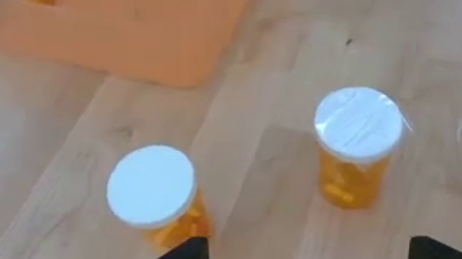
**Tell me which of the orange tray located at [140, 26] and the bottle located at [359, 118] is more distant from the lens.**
orange tray

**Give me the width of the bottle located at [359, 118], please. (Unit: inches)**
1.4

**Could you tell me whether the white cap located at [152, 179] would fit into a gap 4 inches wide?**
yes

